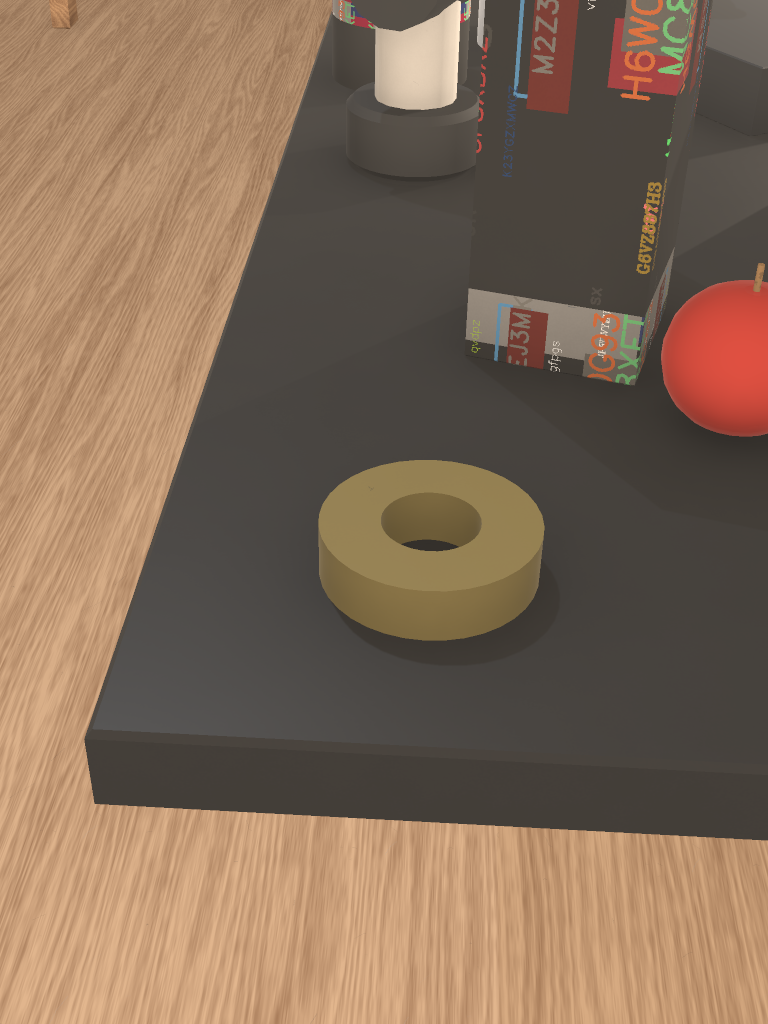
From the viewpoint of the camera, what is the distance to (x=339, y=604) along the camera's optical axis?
40.7cm

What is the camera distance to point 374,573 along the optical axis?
39.3 cm

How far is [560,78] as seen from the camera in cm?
46.9

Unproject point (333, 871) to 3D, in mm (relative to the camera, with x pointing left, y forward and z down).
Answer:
(48, 1253, 343)

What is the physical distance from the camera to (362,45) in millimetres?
813

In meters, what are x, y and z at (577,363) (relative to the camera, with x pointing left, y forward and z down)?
(-0.078, 0.529, -0.060)

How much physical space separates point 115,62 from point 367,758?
10.865 ft

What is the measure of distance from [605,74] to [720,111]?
0.357 m

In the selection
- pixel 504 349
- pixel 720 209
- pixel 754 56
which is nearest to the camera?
pixel 504 349

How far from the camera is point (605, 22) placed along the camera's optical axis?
454 millimetres

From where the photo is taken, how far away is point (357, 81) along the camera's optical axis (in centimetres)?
82.8

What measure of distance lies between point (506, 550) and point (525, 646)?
0.030 metres

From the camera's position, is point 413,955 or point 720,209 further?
point 413,955

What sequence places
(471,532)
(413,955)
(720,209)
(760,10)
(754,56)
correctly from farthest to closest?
1. (413,955)
2. (760,10)
3. (754,56)
4. (720,209)
5. (471,532)

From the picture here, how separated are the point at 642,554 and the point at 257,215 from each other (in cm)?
223.1

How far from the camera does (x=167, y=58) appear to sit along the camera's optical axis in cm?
340.0

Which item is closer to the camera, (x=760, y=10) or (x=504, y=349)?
(x=504, y=349)

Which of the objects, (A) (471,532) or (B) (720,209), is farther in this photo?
(B) (720,209)

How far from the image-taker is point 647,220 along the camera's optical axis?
1.598 ft

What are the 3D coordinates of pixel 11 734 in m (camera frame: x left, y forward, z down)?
(0.396, 1.395, 0.236)

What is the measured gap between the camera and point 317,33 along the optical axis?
3615 mm

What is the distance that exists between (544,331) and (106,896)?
0.882 m
